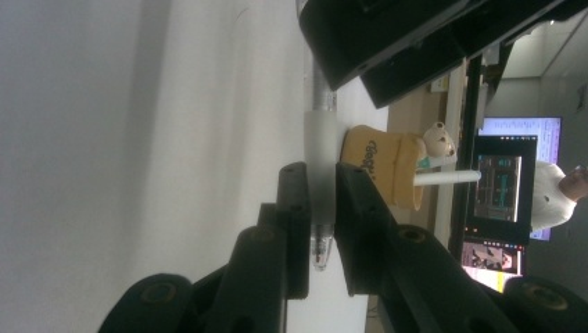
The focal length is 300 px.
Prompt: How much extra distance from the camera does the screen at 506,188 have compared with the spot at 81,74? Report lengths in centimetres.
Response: 141 centimeters

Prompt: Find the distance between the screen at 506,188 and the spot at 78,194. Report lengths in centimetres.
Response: 183 centimeters

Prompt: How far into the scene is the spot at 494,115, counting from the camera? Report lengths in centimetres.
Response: 351 centimeters

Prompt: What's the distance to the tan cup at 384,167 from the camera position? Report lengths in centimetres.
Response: 29 centimeters

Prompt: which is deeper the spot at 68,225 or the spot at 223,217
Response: The spot at 223,217

